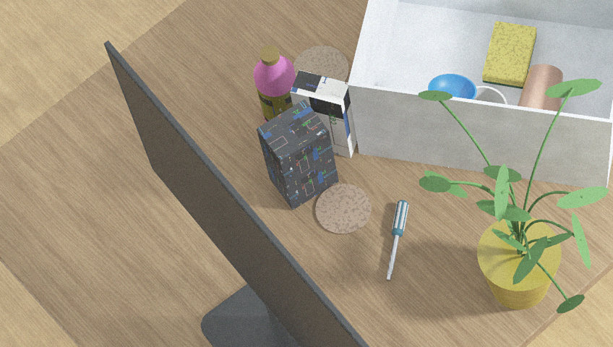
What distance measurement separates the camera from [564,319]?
3.411 metres

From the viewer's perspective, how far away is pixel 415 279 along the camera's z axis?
2813 mm

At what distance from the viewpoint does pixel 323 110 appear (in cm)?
281.0

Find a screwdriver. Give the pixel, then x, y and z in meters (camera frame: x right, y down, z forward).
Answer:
[397,233], at (0.142, 0.095, 2.834)

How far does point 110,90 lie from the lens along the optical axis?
303.3 centimetres

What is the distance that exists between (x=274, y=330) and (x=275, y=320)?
5.7 centimetres

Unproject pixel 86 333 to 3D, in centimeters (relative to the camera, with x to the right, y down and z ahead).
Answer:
(-34.5, 25.1, 282.9)

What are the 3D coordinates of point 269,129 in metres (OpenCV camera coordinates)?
(-0.057, -0.068, 2.770)

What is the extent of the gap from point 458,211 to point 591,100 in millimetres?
290

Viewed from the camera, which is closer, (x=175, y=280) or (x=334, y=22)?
(x=175, y=280)

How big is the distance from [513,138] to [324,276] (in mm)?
367

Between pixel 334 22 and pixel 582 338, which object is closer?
pixel 334 22

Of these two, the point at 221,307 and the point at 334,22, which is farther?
the point at 334,22

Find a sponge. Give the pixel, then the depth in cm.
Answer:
(509, 54), 295.1 cm

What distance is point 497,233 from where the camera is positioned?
2.589 meters

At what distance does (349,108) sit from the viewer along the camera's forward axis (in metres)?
2.827

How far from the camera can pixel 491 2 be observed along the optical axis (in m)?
2.988

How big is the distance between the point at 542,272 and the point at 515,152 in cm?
22.3

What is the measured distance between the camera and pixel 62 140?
299.8 centimetres
